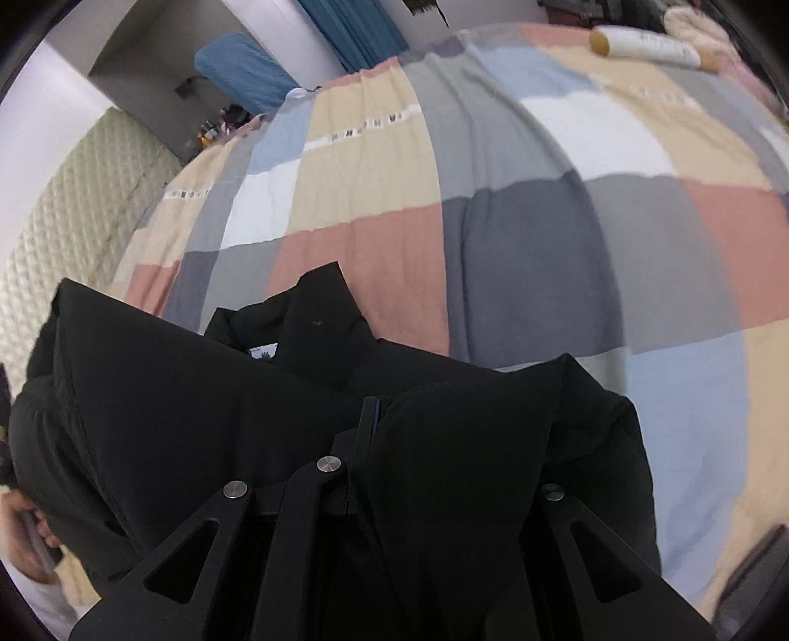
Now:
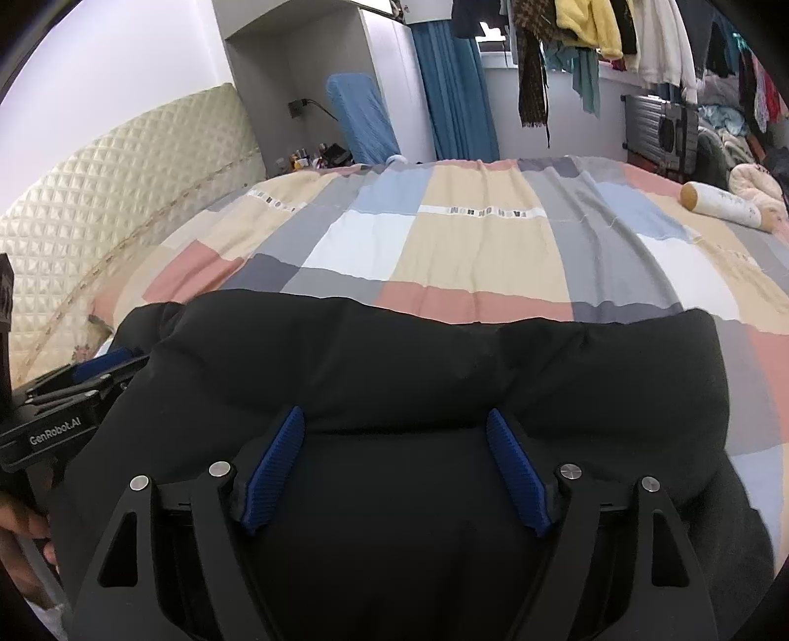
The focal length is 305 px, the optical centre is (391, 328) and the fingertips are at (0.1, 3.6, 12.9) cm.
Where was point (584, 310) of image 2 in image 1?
[456, 207]
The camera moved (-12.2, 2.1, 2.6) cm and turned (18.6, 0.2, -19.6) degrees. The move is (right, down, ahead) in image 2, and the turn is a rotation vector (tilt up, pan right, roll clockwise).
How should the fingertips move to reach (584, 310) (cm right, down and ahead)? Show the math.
Match in image 1: (456, 207)
Lens distortion: too large to triangulate
Estimated depth: about 28.4 cm
Right of the camera: about 21.0 cm
Down from the camera: about -2.0 cm
From the fingertips = (right, down, depth) - fingertips = (21.0, -2.0, 28.4) - (0.1, 3.6, 12.9) = (20.9, -5.6, 15.5) cm
Would the fingertips close on that exact spot? no
